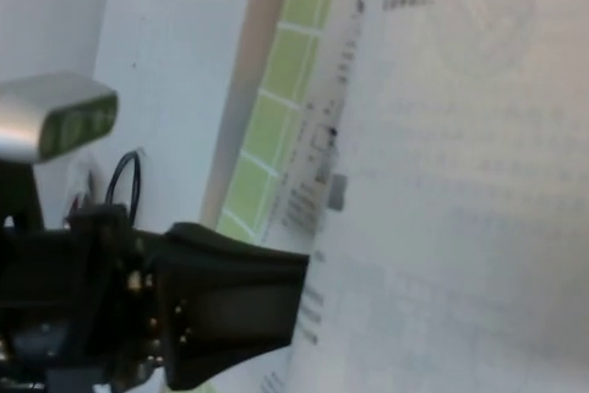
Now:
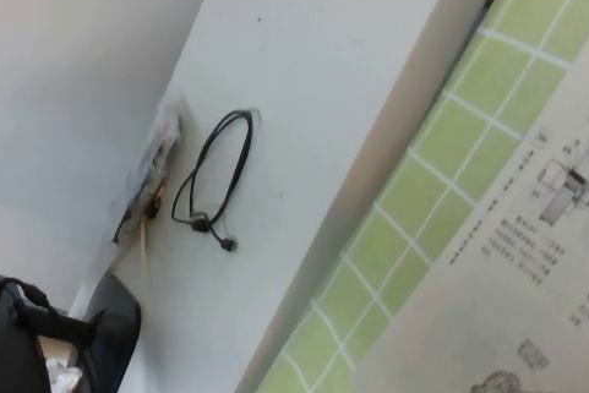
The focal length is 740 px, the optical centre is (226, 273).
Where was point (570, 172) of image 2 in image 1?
[330, 130]
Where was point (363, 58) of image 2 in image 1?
[206, 76]
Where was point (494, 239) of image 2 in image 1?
[288, 210]
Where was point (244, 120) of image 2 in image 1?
[133, 161]
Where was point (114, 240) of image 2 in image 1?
hidden
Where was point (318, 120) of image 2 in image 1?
[183, 143]
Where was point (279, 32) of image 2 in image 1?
[149, 71]
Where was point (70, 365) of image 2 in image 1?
out of view
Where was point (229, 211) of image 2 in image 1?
hidden
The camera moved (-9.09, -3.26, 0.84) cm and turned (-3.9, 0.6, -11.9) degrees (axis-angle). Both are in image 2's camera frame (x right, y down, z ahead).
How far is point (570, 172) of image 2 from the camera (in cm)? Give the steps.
Same point in image 1: (330, 130)
Lens distortion: small
Corrected for the turn = (330, 130) rotated by (3.9, -0.6, 11.9) degrees = (356, 102)
Shift in x = 356 − 570 = -214 px
Pixels from centre = 356 − 226 = 130 px
Depth = (focal length × move right − pixels from centre × move ahead) ÷ shift = (740 × (-9.09) − 130 × 0.84) ÷ (-214) = (-6726.6 − 109.2) ÷ (-214) = -6835.8 ÷ (-214) = 31.9 cm
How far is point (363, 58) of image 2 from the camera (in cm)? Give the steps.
Same point in image 1: (206, 76)
Lens distortion: small
Corrected for the turn = (206, 76) rotated by (3.9, -0.6, 11.9) degrees = (245, 21)
Shift in x = 245 − 363 = -118 px
Pixels from centre = 245 − 226 = 19 px
Depth = (focal length × move right − pixels from centre × move ahead) ÷ shift = (740 × (-9.09) − 19 × 0.84) ÷ (-118) = (-6726.6 − 15.96) ÷ (-118) = -6742.56 ÷ (-118) = 57.1 cm
